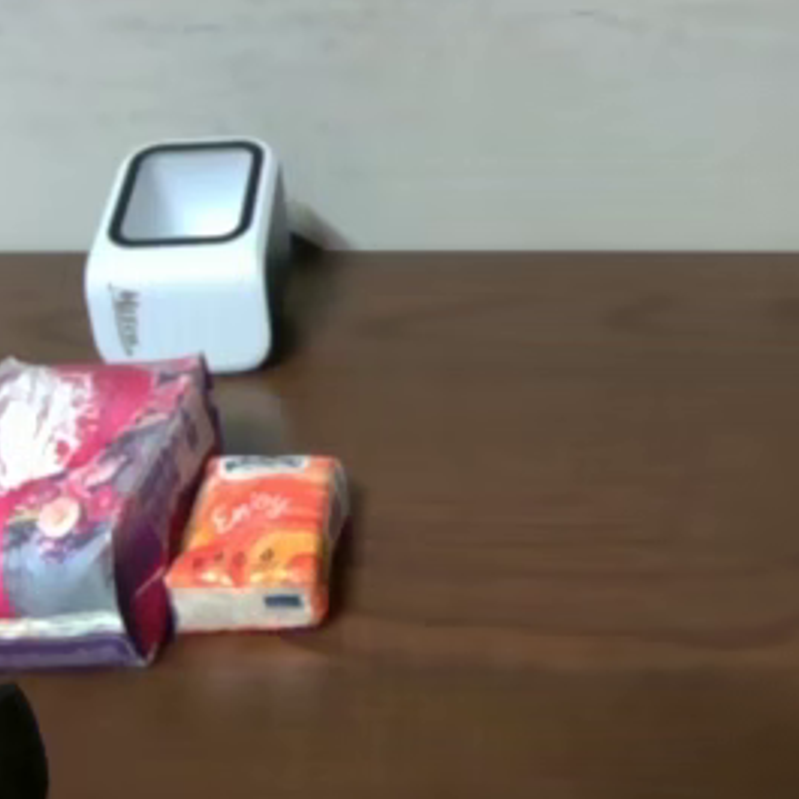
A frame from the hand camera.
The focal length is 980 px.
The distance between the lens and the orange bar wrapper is 344 mm.
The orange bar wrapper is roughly 51 mm across.
